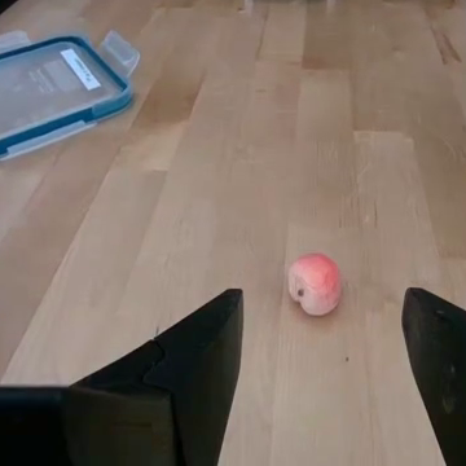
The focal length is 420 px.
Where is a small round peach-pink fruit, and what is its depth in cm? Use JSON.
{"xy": [315, 282], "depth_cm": 22.0}
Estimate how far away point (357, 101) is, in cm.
37.1
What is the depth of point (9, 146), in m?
0.326
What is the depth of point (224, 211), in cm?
28.6
